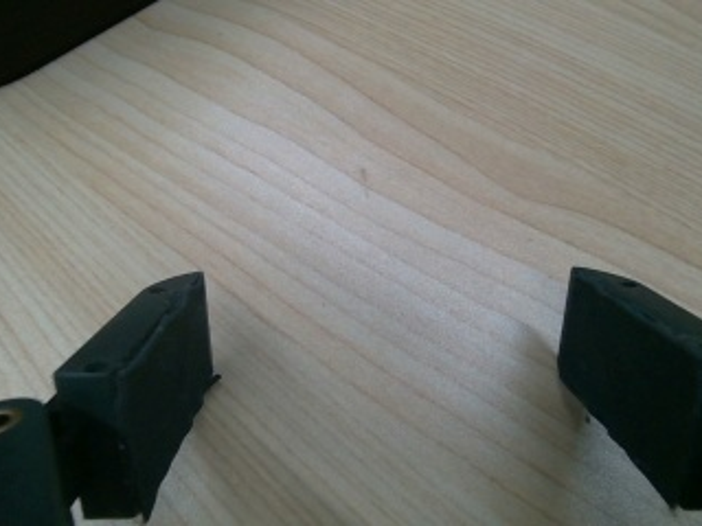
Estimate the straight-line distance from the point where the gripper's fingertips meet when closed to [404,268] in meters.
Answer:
0.008

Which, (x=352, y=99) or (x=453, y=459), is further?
(x=352, y=99)

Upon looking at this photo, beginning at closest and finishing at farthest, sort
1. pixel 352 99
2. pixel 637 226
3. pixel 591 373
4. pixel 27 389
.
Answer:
pixel 591 373, pixel 27 389, pixel 637 226, pixel 352 99

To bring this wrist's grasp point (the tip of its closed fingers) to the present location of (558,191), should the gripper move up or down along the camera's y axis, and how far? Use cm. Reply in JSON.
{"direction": "up", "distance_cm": 2.5}

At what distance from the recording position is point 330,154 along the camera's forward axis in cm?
13.2

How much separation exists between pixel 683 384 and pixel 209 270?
9.5 cm

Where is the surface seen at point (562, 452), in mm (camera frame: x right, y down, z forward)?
(43, 38, 96)

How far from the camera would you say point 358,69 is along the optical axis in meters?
0.150

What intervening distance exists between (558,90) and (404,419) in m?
0.110

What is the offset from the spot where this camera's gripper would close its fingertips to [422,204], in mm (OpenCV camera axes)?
(11, -22, 12)

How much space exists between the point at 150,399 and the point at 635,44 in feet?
0.581

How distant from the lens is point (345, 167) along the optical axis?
0.130 m

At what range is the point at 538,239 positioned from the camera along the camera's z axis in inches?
4.71

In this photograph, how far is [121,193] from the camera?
12.5 centimetres

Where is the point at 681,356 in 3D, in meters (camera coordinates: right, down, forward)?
(0.043, 0.012, 0.062)

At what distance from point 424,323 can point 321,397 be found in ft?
0.093

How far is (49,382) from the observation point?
0.101m

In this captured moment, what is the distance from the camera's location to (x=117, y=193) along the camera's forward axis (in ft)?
0.411

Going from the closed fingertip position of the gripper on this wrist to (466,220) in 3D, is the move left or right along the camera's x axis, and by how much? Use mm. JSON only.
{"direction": "right", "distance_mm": 22}

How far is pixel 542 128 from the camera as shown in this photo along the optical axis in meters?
0.138

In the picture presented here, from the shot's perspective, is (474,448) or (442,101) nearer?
(474,448)

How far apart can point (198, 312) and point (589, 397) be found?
0.227 feet

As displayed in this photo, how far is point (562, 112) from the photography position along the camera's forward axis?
141 millimetres

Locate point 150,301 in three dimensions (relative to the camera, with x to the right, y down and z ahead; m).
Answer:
(-0.032, 0.006, 0.075)

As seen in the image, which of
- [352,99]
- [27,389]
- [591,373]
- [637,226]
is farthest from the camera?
[352,99]

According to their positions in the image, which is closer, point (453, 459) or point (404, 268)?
point (453, 459)

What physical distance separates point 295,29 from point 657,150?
11.7cm
